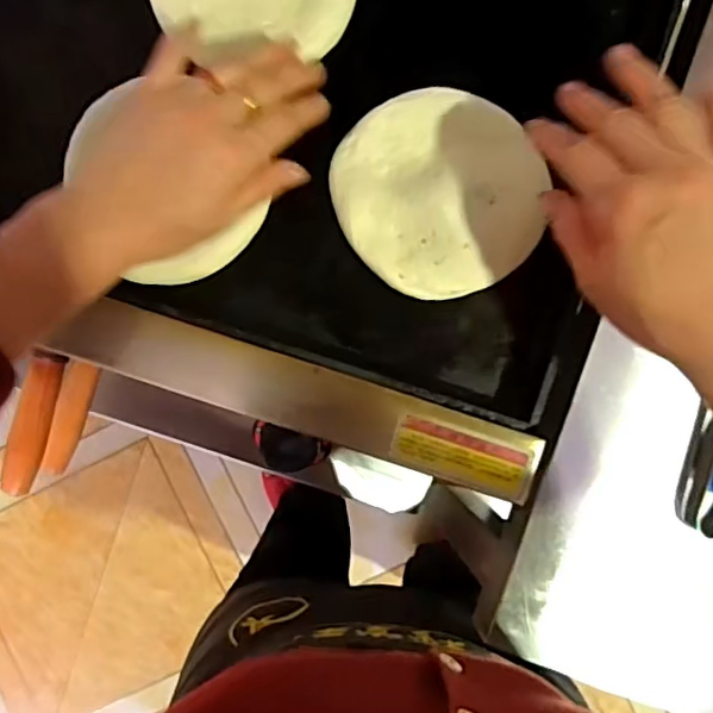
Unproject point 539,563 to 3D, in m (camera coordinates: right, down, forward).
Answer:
(0.144, 0.168, 0.567)

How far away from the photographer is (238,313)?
1.481 feet

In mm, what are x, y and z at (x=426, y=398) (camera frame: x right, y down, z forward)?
(40, 26, 419)

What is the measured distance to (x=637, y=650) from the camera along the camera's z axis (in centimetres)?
72.8

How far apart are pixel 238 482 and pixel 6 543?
1.636 feet

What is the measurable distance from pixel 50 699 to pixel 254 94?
4.435ft

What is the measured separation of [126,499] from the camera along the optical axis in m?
1.271

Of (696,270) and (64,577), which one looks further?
(64,577)

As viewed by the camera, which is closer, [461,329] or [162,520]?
[461,329]

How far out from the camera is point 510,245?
43.3 cm

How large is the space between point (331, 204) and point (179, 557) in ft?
3.363

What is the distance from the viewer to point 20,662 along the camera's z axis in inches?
49.55

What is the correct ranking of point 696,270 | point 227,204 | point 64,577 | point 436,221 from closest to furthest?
point 696,270 → point 227,204 → point 436,221 → point 64,577

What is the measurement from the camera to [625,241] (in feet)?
1.081

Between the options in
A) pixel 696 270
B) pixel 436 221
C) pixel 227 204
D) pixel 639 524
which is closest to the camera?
pixel 696 270

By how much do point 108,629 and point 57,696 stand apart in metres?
0.173

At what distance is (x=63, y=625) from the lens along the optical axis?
1261 millimetres

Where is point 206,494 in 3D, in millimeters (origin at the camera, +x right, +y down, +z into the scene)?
(-291, 267, 1286)

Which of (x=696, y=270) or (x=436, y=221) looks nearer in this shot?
(x=696, y=270)

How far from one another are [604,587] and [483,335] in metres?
0.452

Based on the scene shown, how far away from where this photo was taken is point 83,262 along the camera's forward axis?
0.332 m

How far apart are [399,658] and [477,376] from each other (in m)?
0.205

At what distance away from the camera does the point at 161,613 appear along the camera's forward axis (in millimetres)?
1288
